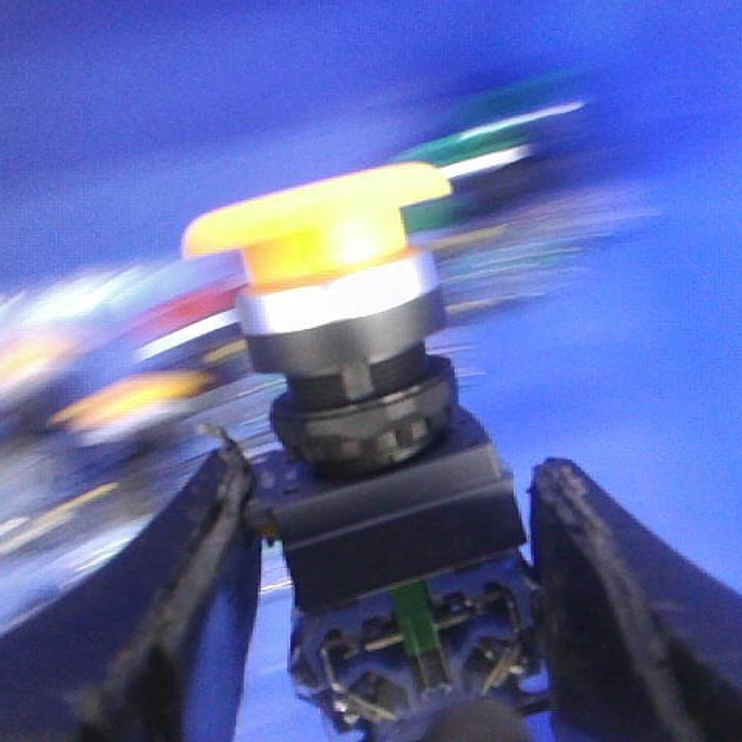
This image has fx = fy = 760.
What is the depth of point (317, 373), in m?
0.100
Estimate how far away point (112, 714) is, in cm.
5.9
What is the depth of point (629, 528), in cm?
8.8
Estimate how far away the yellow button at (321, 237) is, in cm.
9.7
